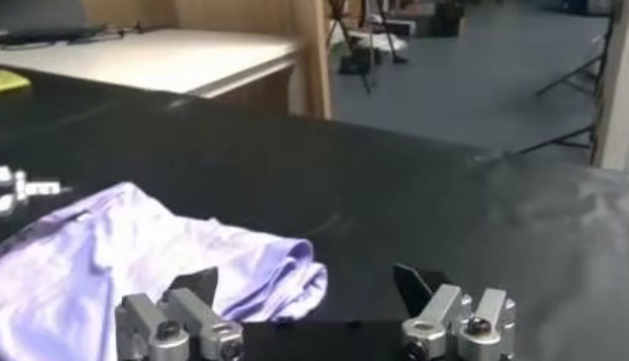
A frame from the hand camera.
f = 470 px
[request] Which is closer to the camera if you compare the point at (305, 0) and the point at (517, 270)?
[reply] point at (517, 270)
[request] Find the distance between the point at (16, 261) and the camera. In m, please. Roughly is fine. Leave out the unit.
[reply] 0.4
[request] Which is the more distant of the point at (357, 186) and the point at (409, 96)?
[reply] point at (409, 96)
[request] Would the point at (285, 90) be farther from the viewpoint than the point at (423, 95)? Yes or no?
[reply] no
